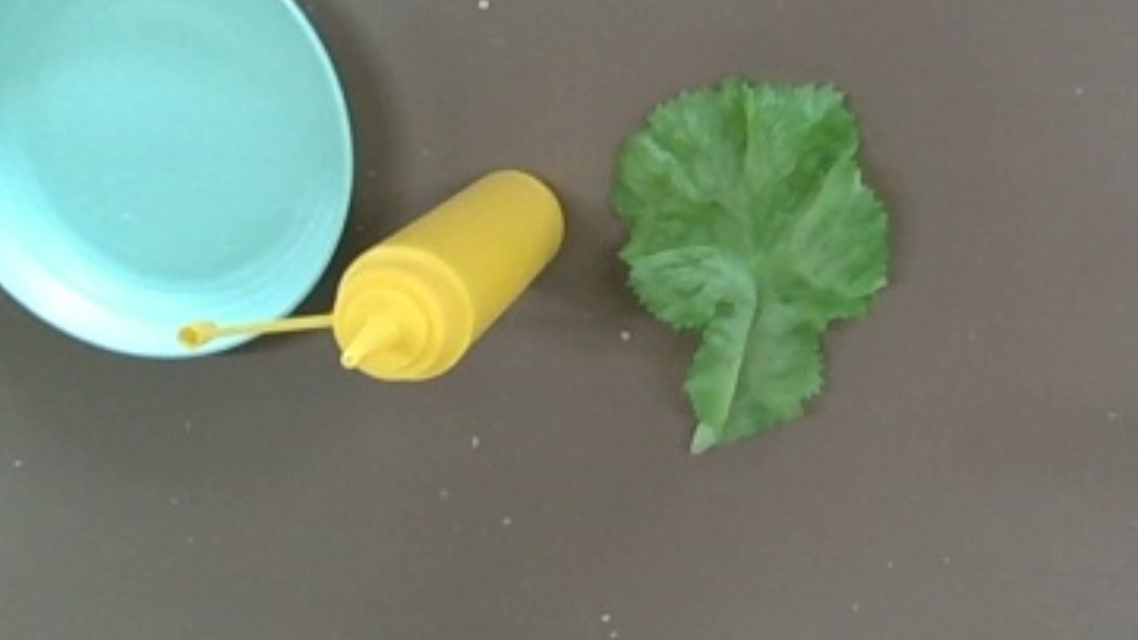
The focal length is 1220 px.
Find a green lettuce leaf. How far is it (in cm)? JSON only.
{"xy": [751, 209], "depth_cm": 52.1}
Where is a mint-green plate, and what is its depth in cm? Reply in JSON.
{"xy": [133, 111], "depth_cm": 54.5}
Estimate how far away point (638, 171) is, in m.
0.525
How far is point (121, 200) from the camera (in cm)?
55.6
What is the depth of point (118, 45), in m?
0.538
